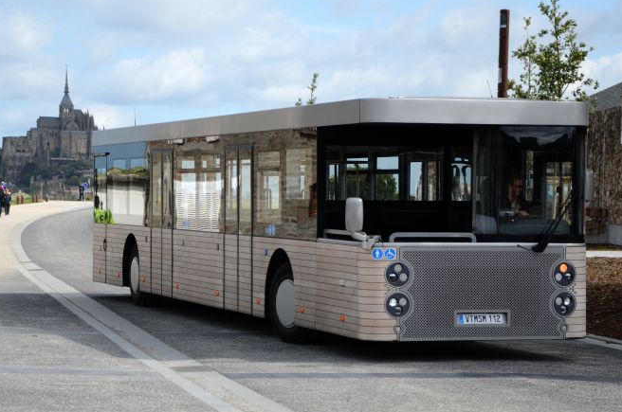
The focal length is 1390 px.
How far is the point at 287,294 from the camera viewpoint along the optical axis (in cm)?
1480

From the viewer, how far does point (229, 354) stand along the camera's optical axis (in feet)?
45.2

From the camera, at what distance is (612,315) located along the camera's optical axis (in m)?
18.4

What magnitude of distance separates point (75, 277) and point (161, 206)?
920 centimetres

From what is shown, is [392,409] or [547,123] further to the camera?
[547,123]

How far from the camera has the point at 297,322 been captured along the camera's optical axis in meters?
14.5

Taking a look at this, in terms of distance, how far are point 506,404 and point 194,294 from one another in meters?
7.93

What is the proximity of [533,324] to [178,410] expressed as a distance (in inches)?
189

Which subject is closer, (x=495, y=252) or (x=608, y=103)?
(x=495, y=252)

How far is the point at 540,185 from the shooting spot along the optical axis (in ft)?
44.9

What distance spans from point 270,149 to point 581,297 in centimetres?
376

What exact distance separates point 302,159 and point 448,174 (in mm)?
1563

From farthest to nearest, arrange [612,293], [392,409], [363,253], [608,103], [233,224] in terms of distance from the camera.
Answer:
1. [608,103]
2. [612,293]
3. [233,224]
4. [363,253]
5. [392,409]

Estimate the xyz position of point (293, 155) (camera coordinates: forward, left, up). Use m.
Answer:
(14.52, 0.18, 0.52)

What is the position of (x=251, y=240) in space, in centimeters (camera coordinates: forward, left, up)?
(1575, 67, -39)

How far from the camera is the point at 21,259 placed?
112ft

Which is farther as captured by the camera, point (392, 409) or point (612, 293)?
point (612, 293)

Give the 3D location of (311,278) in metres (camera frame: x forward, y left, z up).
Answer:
(14.15, 0.00, -0.74)

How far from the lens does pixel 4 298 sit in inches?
832

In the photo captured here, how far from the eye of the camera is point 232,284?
53.6 ft

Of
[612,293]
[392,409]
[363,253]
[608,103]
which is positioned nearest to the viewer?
[392,409]

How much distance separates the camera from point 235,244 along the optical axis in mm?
16246

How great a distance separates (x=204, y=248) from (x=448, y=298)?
4841 mm
